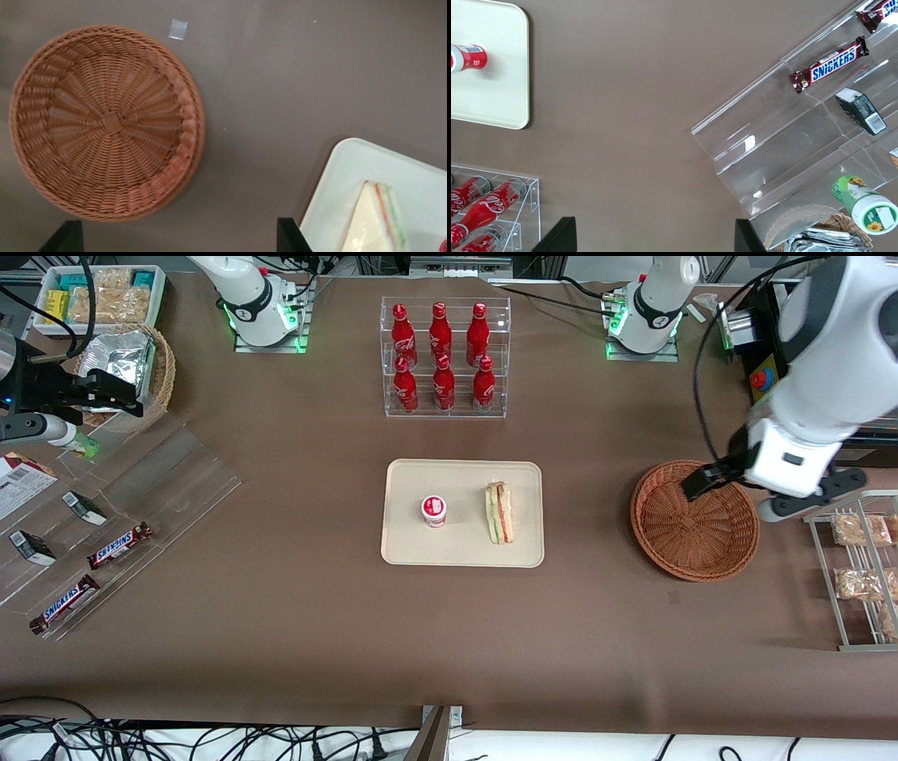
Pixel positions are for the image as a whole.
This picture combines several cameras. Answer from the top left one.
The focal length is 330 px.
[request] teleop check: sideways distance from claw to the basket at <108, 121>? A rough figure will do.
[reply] Left: 14 cm.
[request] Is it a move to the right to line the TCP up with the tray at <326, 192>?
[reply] Yep.
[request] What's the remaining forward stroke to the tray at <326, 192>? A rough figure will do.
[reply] ~35 cm.
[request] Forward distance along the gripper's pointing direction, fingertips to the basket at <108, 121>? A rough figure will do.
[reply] ~37 cm.
